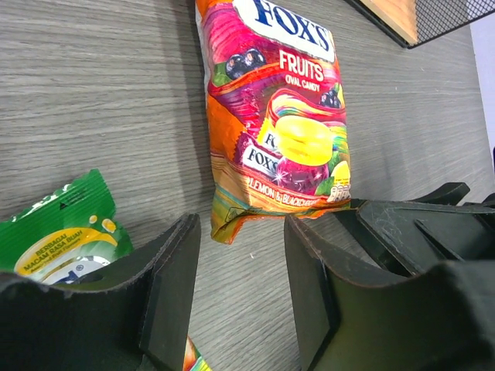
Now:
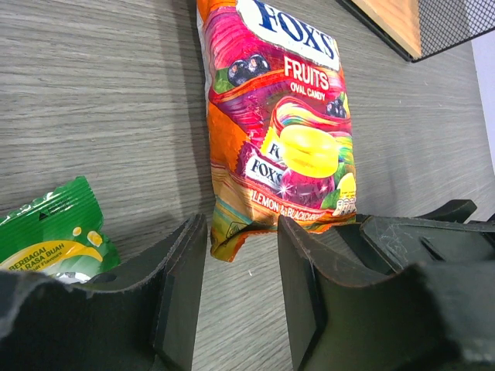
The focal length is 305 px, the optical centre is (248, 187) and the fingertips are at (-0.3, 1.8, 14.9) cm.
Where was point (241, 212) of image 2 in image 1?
[239, 198]
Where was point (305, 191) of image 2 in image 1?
[299, 178]
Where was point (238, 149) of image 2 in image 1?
[236, 139]
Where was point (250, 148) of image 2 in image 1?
[246, 138]
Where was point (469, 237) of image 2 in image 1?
[461, 219]
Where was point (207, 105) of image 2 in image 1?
[206, 98]
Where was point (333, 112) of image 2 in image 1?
[328, 102]
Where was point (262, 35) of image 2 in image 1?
[258, 30]
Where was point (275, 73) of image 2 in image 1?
[271, 66]
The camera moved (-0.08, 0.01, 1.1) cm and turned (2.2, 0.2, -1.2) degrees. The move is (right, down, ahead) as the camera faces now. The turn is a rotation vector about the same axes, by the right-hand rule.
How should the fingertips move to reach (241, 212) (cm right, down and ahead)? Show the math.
Match in image 1: (239, 198)
Lens distortion: small
Without the rotation = (239, 198) rotated by (-2.2, -0.2, 1.2) degrees = (238, 210)
Parallax in x = 238 - 241 = -3 px, too small to triangulate
Depth by eye ≈ 14.3 cm
Right of the camera = (x - centre x) · depth / focal length = (241 - 248) · 14.3 / 305 = -0.3 cm
Down from the camera = (y - centre y) · depth / focal length = (212 - 187) · 14.3 / 305 = 1.2 cm
From the fingertips = (right, down, depth) - fingertips = (-0.3, 1.2, 14.3) - (-0.3, 1.8, 14.9) = (0.0, -0.6, -0.6) cm
If I closed now, would that point be between the fingertips? yes
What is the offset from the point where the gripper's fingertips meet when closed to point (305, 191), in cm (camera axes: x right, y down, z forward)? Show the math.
Match in image 1: (299, 178)
Lens distortion: small
Without the rotation = (299, 178) rotated by (-2.2, -0.2, 1.2) degrees = (298, 191)
Parallax in x = 298 - 305 = -7 px, too small to triangulate
Depth by eye ≈ 16.7 cm
Right of the camera = (x - centre x) · depth / focal length = (305 - 248) · 16.7 / 305 = 3.1 cm
Down from the camera = (y - centre y) · depth / focal length = (191 - 187) · 16.7 / 305 = 0.2 cm
From the fingertips = (right, down, depth) - fingertips = (3.1, 0.2, 16.7) - (-0.3, 1.8, 14.9) = (3.4, -1.6, 1.8) cm
If I closed now, would that point be between the fingertips? no
